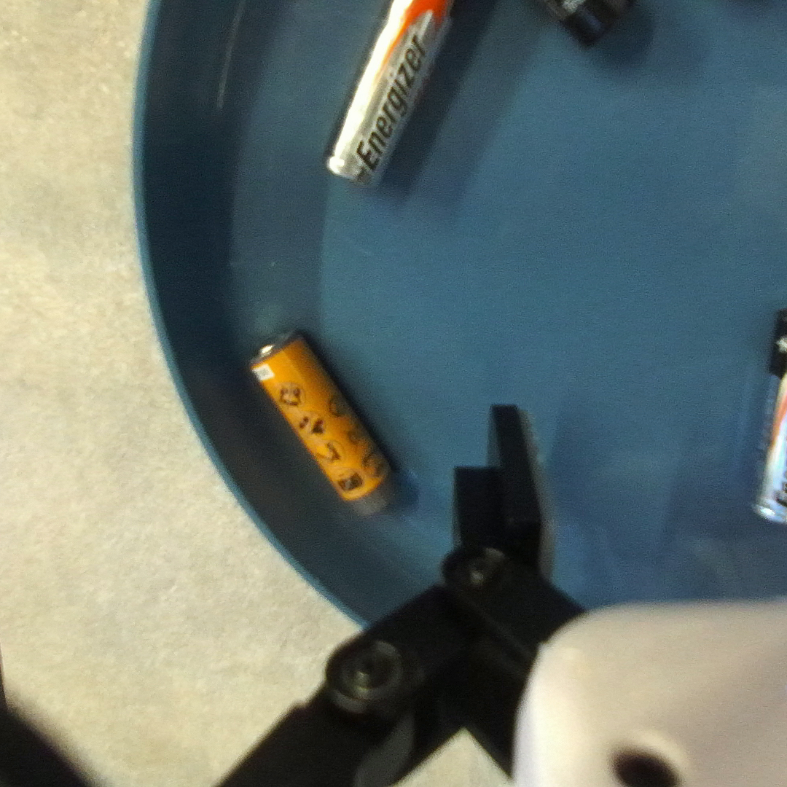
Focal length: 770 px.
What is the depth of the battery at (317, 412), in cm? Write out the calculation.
Actual size ≈ 4.9 cm
Edge pixels: (271, 344), (383, 509)
Size in the image = √((383 - 271)² + (509 - 344)²) = 199 px
Depth = focal length × actual size / size in the image = 770 × 4.9 / 199 = 19.0 cm
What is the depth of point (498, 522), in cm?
12.0
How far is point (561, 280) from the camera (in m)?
0.175
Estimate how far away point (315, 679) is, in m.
0.238
